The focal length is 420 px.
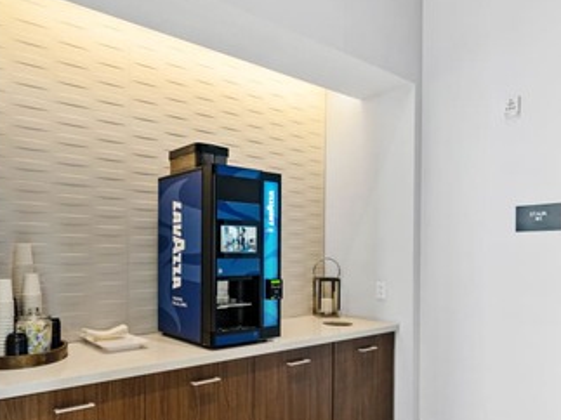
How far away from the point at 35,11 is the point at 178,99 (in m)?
0.90

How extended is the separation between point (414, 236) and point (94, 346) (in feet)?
7.44

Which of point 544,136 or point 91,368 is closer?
point 91,368

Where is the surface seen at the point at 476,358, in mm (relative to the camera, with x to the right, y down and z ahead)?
(1276, 1005, 2790)

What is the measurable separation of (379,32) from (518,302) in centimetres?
195

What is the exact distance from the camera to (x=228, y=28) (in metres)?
2.39

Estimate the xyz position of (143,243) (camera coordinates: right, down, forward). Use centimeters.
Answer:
(-88, 23, 253)

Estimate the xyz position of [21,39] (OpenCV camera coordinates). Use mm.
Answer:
(-1357, -870, 2163)

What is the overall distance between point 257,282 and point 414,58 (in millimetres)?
2032

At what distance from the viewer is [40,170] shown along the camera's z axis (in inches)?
84.3

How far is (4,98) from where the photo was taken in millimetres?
2068

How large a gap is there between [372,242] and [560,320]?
1285mm

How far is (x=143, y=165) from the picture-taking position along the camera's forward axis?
8.48ft

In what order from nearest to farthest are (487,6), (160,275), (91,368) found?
(91,368), (160,275), (487,6)

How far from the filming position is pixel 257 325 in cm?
233

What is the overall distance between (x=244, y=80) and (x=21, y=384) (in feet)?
8.27

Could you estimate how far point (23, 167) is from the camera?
2.08 meters

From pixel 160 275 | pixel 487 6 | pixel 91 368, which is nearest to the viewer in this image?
pixel 91 368

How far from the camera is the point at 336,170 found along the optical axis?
3675 mm

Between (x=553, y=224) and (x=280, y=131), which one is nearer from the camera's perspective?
(x=553, y=224)

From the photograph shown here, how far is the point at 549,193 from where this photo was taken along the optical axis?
2623 mm

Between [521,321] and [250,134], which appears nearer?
[521,321]

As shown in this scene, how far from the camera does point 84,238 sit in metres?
2.27
